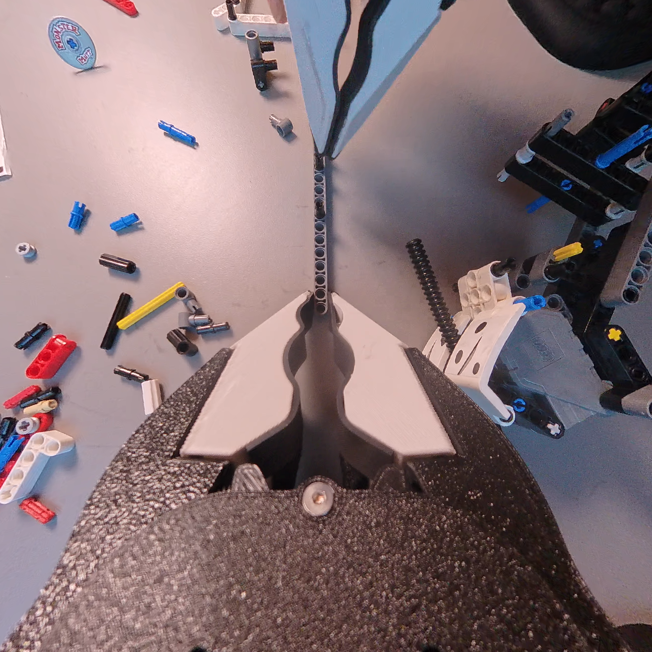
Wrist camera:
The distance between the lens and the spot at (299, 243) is 162 millimetres.
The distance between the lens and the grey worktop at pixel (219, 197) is 168 millimetres.
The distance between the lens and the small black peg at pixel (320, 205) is 160 millimetres.
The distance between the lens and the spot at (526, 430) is 140 millimetres.
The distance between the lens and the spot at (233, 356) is 93 millimetres.
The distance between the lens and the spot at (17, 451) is 133 millimetres.
